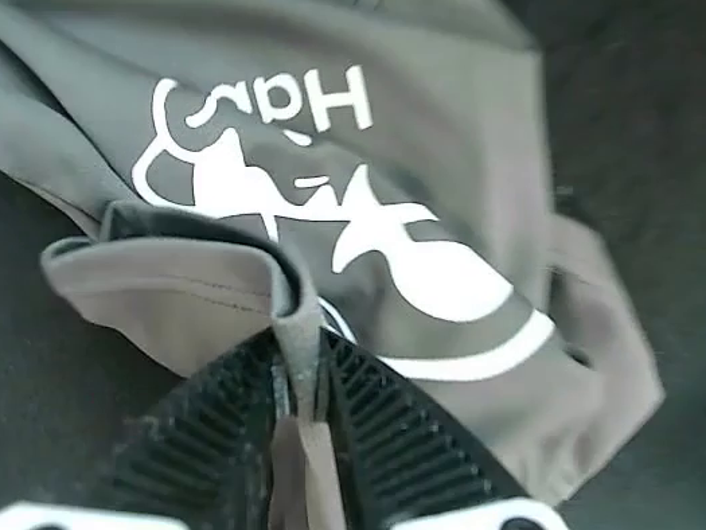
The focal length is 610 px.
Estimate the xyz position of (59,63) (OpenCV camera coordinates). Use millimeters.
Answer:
(-85, -58, 172)

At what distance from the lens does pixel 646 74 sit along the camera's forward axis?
0.202 metres

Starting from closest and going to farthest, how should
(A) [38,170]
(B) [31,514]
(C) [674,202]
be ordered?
1. (B) [31,514]
2. (A) [38,170]
3. (C) [674,202]

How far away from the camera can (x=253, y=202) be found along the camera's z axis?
181 millimetres

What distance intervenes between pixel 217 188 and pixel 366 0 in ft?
0.237

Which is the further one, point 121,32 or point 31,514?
point 121,32

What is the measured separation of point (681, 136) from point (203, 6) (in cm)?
16.1

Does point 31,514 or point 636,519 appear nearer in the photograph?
point 31,514

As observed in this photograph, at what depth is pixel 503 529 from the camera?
7.9 centimetres

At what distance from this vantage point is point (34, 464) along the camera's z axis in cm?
25.5

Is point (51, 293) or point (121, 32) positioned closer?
point (121, 32)

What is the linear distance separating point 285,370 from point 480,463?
0.045 meters

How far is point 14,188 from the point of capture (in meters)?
0.212

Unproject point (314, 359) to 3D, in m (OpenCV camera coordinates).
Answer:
(-0.008, 0.019, 0.125)

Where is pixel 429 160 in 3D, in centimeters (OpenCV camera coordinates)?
(2.3, -3.1, 18.3)

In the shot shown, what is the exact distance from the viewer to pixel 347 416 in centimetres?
10.4

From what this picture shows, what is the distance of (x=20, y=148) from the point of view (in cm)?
17.2

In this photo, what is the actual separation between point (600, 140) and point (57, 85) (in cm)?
17.3

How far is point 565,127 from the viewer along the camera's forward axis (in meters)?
0.208

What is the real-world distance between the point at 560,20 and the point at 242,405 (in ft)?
0.526

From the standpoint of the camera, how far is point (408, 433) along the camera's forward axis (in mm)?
99

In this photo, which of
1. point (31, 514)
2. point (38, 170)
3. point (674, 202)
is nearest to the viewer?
point (31, 514)

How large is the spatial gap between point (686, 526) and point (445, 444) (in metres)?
0.234
